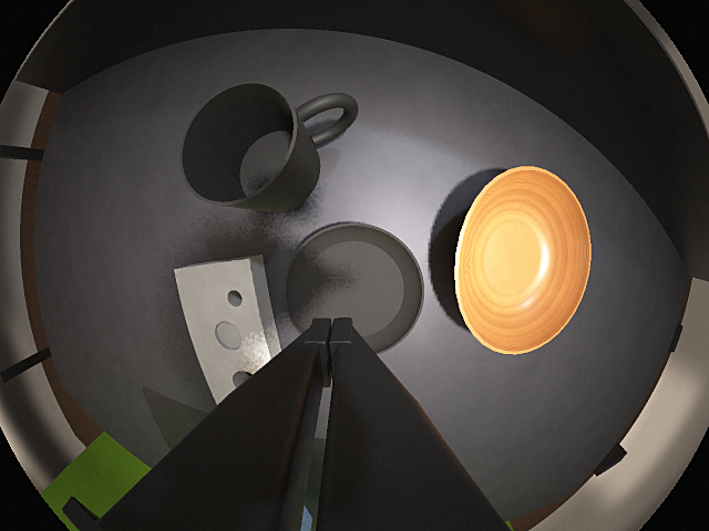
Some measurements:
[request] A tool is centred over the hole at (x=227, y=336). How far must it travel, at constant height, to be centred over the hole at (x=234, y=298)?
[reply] Around 3.7 centimetres
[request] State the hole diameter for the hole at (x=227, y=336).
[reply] Around 2.8 centimetres
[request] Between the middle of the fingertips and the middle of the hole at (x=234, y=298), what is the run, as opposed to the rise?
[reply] Around 9.0 centimetres
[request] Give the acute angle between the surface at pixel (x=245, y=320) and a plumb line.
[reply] Around 90°
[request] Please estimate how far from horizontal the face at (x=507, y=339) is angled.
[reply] Around 58°
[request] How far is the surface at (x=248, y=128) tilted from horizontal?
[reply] Around 90°
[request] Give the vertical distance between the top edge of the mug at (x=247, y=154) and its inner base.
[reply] Around 8.0 centimetres
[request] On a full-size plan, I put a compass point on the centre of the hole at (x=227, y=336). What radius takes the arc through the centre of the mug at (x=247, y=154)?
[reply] Around 14.8 centimetres
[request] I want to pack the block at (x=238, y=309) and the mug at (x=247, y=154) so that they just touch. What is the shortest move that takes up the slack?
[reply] Around 3.7 centimetres
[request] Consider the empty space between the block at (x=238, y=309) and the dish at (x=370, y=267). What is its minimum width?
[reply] Around 1.9 centimetres
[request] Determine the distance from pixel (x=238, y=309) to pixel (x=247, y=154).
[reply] Around 13.4 centimetres
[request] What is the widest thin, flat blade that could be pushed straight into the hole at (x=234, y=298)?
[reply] Around 1.4 centimetres
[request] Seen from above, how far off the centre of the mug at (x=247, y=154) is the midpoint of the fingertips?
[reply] Around 11.4 centimetres
